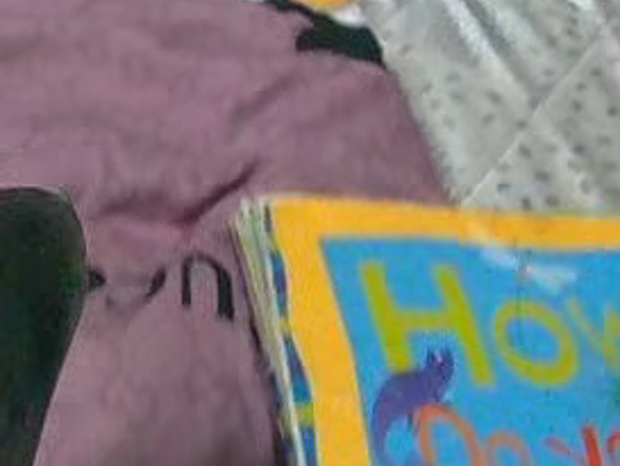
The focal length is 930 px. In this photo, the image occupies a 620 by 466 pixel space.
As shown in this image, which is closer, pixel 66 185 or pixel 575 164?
pixel 66 185

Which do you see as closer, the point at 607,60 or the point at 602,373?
the point at 602,373

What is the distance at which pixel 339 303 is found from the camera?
27.9 cm

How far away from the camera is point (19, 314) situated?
0.279ft

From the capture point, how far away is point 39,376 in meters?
0.094

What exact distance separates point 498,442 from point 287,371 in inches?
2.52

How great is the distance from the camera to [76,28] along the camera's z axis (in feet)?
1.301

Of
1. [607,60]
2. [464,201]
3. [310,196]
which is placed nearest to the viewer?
[310,196]

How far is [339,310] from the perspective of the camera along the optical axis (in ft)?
0.911

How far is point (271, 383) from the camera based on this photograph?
26.0 centimetres

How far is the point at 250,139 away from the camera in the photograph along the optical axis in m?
0.350

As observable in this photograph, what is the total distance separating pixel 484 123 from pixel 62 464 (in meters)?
0.266

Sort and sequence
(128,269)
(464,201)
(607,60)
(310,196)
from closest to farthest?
(128,269) → (310,196) → (464,201) → (607,60)

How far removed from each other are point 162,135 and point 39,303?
10.24 inches

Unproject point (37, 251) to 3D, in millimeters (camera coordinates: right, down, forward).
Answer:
(-27, 2, 91)

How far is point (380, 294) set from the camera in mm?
287

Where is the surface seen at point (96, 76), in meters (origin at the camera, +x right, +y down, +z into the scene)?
(-0.087, -0.064, 0.374)

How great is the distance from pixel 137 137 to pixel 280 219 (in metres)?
0.077

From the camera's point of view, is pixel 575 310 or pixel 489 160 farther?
pixel 489 160

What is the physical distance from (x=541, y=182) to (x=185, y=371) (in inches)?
8.23

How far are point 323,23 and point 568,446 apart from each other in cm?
23.4

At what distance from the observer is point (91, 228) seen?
29.2 centimetres

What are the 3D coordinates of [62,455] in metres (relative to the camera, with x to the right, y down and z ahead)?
(-0.059, 0.053, 0.224)
